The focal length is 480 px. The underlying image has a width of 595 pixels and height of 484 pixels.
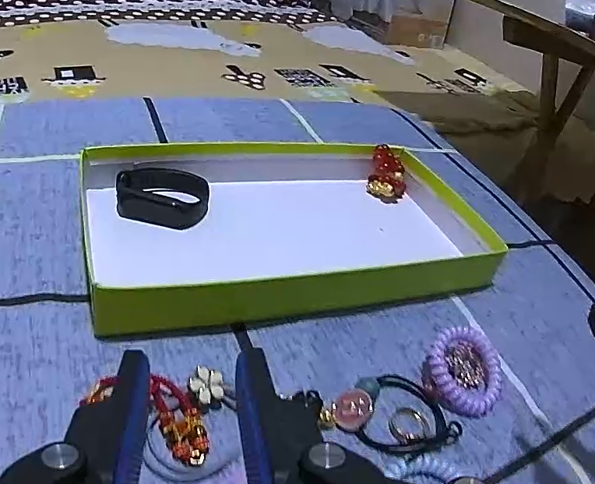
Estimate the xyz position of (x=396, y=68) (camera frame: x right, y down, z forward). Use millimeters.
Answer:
(261, -421, 1123)

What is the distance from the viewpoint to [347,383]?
24.1 cm

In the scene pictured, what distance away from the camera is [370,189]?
40.7cm

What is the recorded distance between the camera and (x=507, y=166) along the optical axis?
90.4cm

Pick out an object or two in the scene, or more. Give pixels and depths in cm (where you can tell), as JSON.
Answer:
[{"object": "green tray", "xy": [299, 293], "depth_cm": 25.6}, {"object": "red tassel charm", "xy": [178, 418], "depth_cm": 19.6}, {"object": "black band", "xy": [163, 193]}]

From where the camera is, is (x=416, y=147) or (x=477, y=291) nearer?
(x=477, y=291)

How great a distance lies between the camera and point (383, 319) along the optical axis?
0.941ft

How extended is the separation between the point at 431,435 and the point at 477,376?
5.3 centimetres

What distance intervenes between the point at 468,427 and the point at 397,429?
45 millimetres

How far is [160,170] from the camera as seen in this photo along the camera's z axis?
335 mm

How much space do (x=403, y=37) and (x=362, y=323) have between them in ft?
4.315

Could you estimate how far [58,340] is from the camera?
21.4 cm

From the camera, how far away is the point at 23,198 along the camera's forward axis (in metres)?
0.300

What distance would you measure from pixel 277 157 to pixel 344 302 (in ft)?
0.499

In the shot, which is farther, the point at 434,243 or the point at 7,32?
the point at 7,32

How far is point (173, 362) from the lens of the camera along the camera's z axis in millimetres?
224

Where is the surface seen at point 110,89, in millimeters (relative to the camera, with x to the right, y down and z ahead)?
(-280, -239, 672)

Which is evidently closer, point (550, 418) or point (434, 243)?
point (550, 418)
